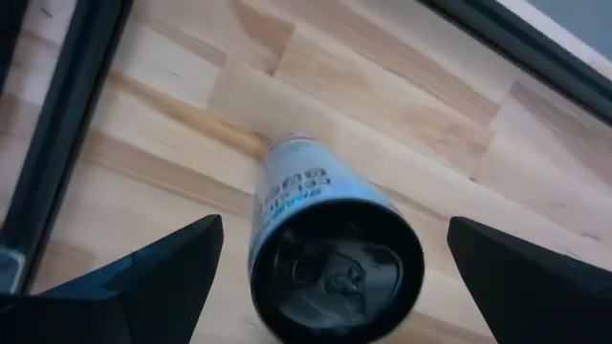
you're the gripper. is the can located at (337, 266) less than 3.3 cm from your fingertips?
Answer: Yes.
